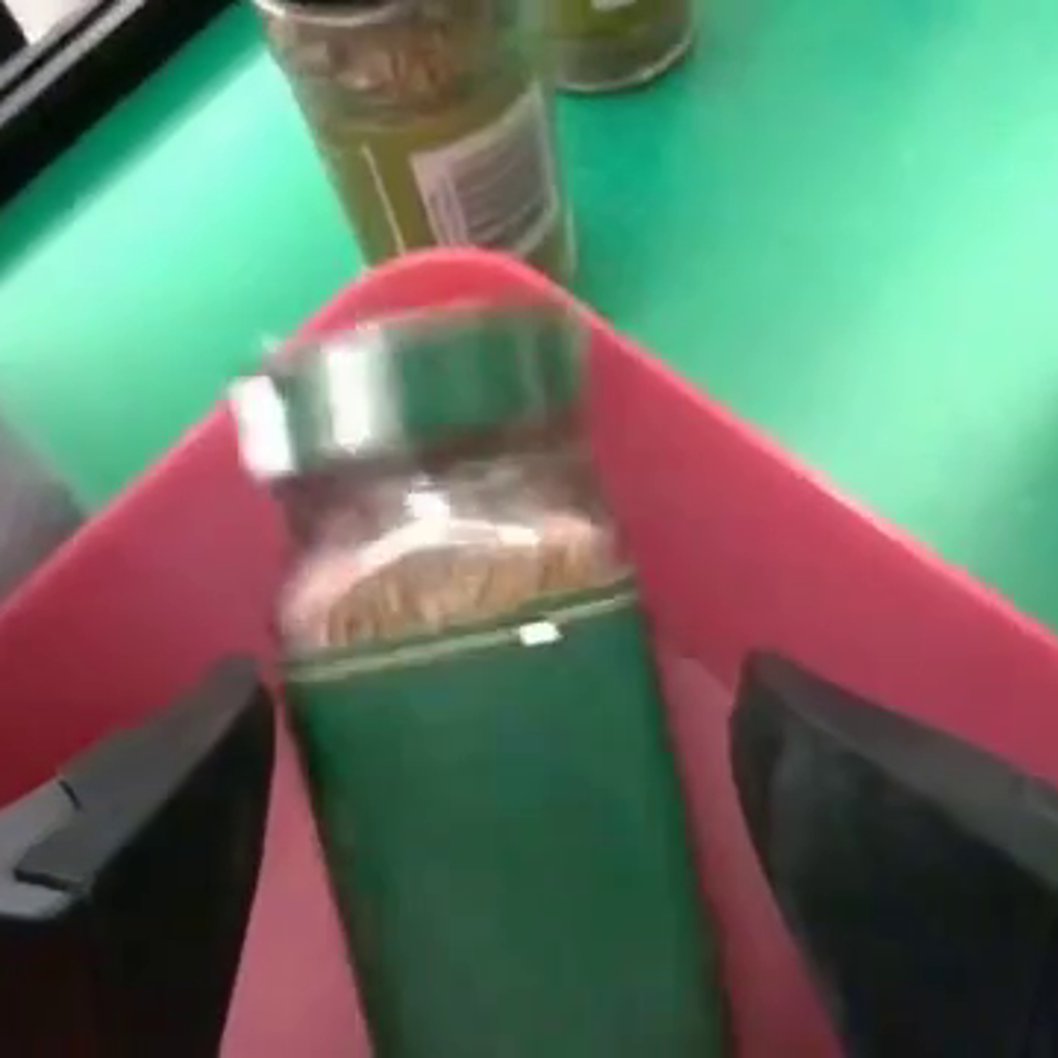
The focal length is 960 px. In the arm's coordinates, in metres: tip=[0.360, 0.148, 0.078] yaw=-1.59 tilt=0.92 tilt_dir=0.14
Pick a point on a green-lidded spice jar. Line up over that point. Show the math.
Green-lidded spice jar: at (448, 559)
Where the gripper would land: (499, 703)
Offset right in the picture: about -0.002 m
Offset up in the picture: about 0.008 m
Picture right, in the arm's axes = (cos(yaw), sin(yaw)) = (cos(-1.59), sin(-1.59)) = (-0.019, -1.000)
Picture up, in the arm's axes = (-sin(yaw), cos(yaw)) = (1.000, -0.019)
Move = offset right * picture right + offset up * picture up = -0.002 * (-0.019, -1.000) + 0.008 * (1.000, -0.019) = (0.008, 0.002) m
New position = tip + move = (0.360, 0.148) + (0.008, 0.002) = (0.368, 0.150) m
Length of the move = sqrt(0.008^2 + 0.002^2) = 0.008 m
Lined up already (within 0.02 m)? 0.008 < 0.02, so yes
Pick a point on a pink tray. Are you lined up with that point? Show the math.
Pink tray: at (874, 615)
Where the gripper would land: (499, 703)
Offset right in the picture: about 0.043 m
Offset up in the picture: about 0.008 m
Picture right, in the arm's axes = (cos(yaw), sin(yaw)) = (cos(-1.59), sin(-1.59)) = (-0.019, -1.000)
Picture up, in the arm's axes = (-sin(yaw), cos(yaw)) = (1.000, -0.019)
Move = offset right * picture right + offset up * picture up = 0.043 * (-0.019, -1.000) + 0.008 * (1.000, -0.019) = (0.007, -0.043) m
New position = tip + move = (0.360, 0.148) + (0.007, -0.043) = (0.367, 0.105) m
Length of the move = sqrt(0.007^2 + (-0.043)^2) = 0.044 m
Lined up (within 0.02 m)? 0.044 >= 0.02, so no
